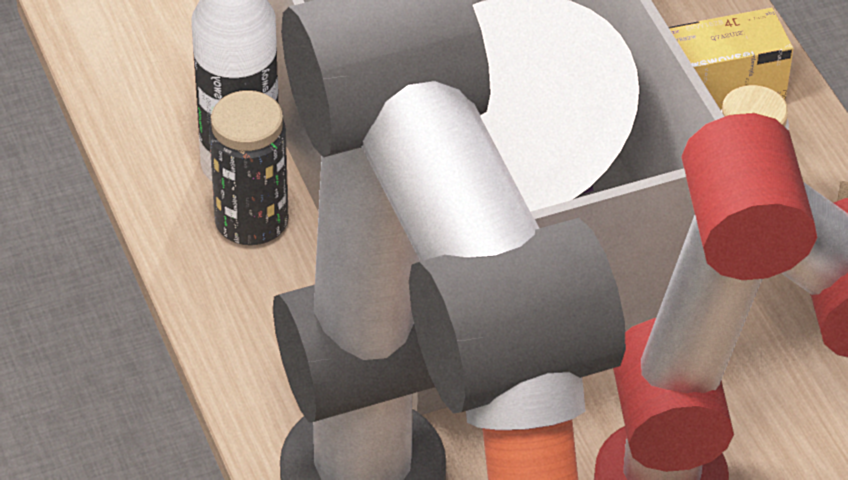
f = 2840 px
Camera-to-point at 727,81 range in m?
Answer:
It's about 2.71 meters away.
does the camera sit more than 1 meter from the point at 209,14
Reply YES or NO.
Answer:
YES
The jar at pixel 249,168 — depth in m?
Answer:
2.55 meters.
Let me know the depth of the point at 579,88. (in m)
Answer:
The depth is 2.52 meters.
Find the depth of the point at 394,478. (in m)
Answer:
The camera is 2.39 meters from the point at 394,478.
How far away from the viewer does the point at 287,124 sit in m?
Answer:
Depth: 2.69 meters.
